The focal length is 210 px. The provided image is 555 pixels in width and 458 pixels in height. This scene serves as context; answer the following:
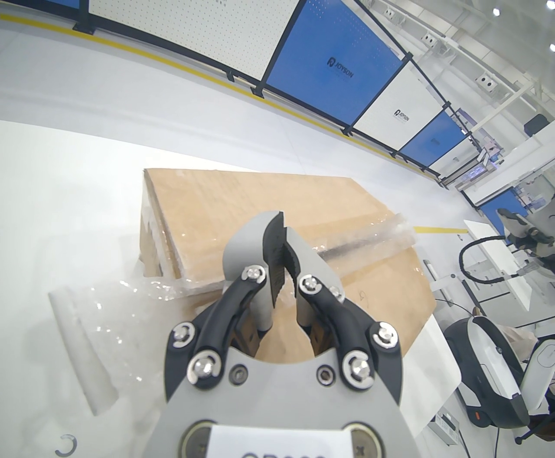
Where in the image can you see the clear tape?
(368, 236)

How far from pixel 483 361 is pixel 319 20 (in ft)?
9.720

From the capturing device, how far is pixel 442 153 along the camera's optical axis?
13.138 feet

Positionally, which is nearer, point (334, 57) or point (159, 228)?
point (159, 228)

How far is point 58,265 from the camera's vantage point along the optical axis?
0.729 ft

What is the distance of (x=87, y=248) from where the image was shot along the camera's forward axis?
9.68 inches

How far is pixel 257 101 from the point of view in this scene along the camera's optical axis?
2108 mm

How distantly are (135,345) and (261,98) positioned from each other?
98.76 inches

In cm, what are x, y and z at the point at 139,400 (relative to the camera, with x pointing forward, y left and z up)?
(20.0, 14.9, -17.7)

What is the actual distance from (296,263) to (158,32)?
2351 mm

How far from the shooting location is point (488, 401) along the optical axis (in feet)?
3.791

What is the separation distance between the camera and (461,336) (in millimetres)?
1389

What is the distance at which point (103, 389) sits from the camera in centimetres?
19.1

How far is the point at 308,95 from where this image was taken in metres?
2.368

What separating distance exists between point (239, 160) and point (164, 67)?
101.8cm

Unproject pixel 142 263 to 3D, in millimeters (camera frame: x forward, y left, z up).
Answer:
(270, 188, -46)

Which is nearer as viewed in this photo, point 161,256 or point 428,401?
point 161,256

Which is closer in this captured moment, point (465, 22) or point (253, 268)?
point (253, 268)
